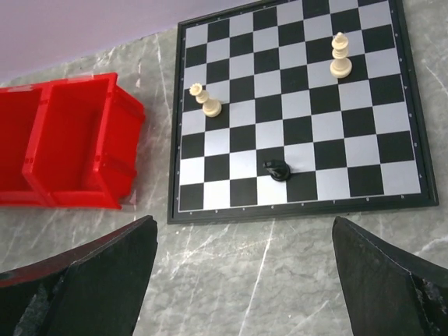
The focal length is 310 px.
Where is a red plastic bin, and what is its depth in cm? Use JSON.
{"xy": [82, 146], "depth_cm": 48.5}
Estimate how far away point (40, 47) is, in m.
0.536
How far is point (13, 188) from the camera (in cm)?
50.8
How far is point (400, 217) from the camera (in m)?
0.337
